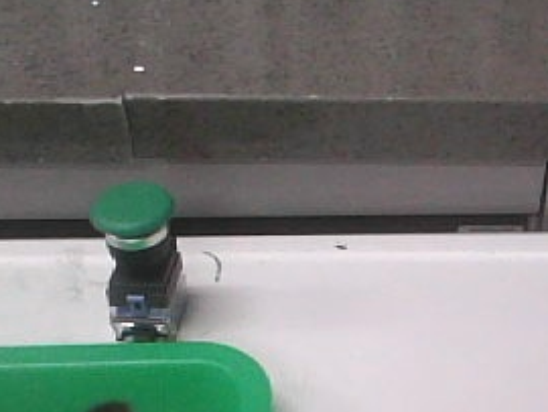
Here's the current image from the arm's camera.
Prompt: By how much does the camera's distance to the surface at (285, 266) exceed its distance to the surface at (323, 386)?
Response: ~0.074 metres

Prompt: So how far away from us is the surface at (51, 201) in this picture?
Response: ~0.583 metres

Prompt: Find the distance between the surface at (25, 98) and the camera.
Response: ~0.531 metres

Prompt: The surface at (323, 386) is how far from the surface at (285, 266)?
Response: ~0.093 metres

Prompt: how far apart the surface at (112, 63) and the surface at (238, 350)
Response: ~0.185 metres

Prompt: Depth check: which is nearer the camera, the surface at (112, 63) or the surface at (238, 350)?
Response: The surface at (238, 350)

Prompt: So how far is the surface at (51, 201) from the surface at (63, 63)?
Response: ~0.079 metres

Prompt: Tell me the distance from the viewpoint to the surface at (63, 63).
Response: ~0.559 metres

